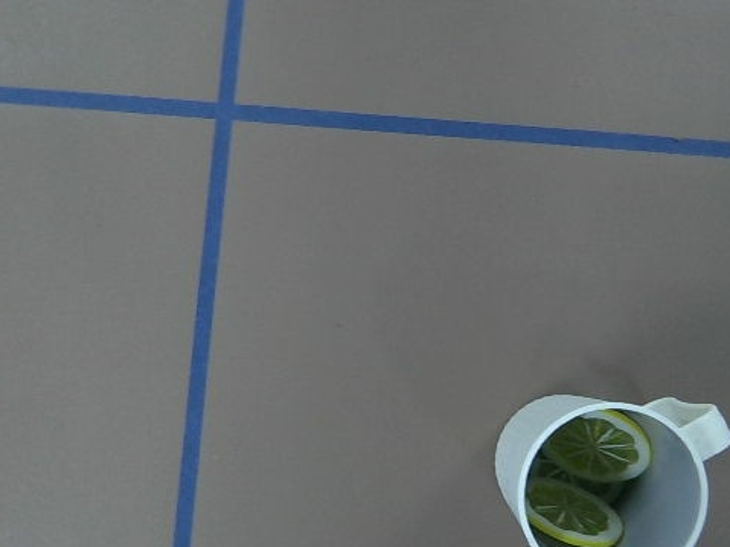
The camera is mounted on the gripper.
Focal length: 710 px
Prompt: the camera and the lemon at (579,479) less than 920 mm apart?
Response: yes

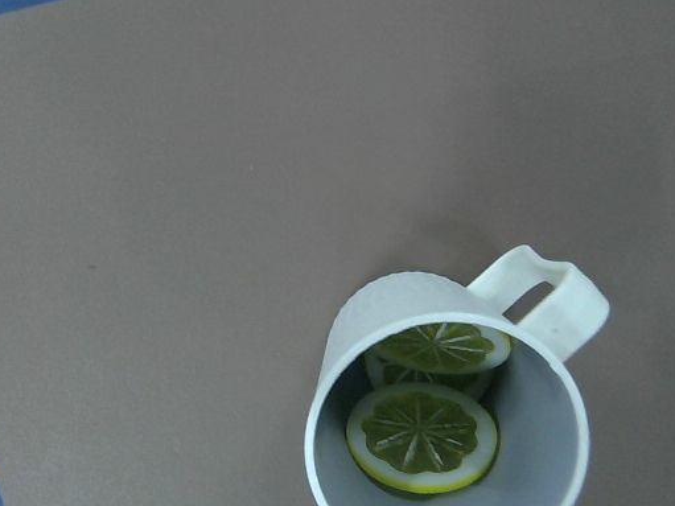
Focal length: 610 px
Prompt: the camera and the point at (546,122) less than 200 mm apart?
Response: no

